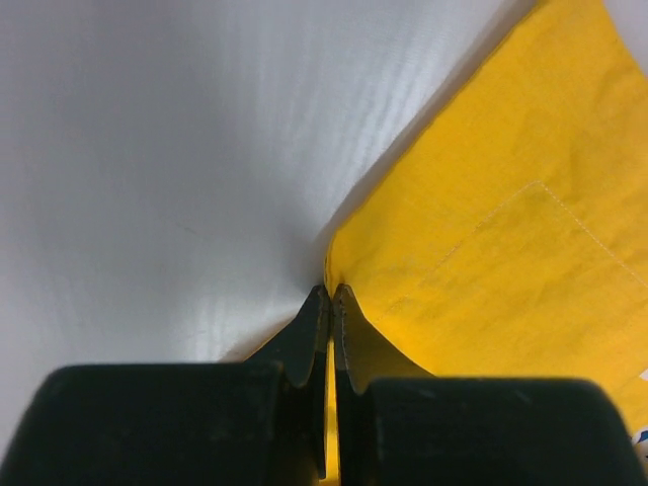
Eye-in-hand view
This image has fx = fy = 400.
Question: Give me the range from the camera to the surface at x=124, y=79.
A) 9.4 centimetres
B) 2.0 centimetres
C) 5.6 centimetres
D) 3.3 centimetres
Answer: A)

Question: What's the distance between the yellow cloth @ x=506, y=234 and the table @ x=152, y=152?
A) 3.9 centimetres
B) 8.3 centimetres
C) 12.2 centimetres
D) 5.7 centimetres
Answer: C)

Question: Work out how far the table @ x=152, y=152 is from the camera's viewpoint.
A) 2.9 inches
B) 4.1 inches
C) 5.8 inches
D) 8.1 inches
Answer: B)

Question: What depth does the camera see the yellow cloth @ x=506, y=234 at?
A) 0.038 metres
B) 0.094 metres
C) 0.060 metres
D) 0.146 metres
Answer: D)

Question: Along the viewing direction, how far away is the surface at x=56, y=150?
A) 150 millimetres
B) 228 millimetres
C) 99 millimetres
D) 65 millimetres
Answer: C)

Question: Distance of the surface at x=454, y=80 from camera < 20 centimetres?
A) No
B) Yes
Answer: B)

